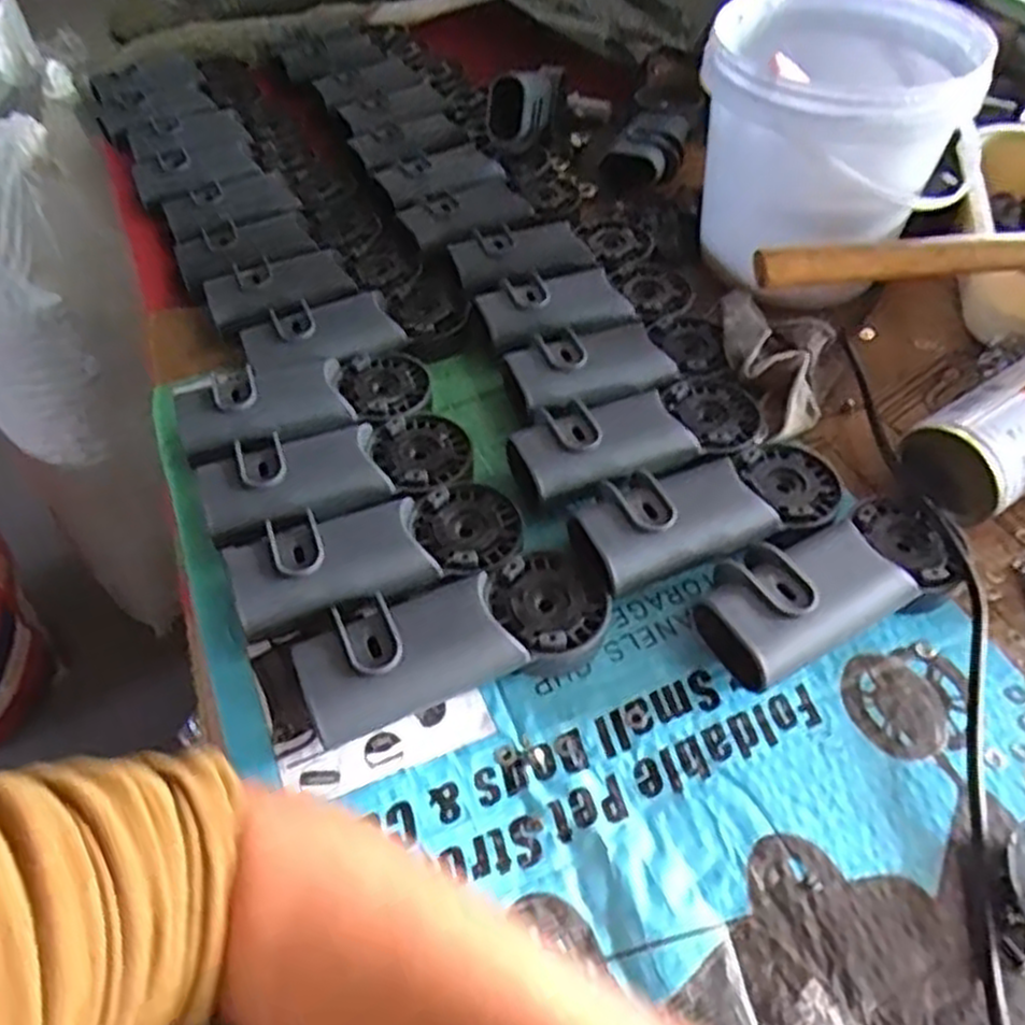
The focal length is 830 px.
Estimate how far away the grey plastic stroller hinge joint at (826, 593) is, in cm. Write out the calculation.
Endpoints: (706, 644), (934, 519)
True size ≈ 13.9 cm
Apparent size = sqrt((934 - 706)^2 + (644 - 519)^2) = 260 px
Distance from the camera = focal length * true size / apparent size = 830 * 13.9 / 260 = 44.4 cm
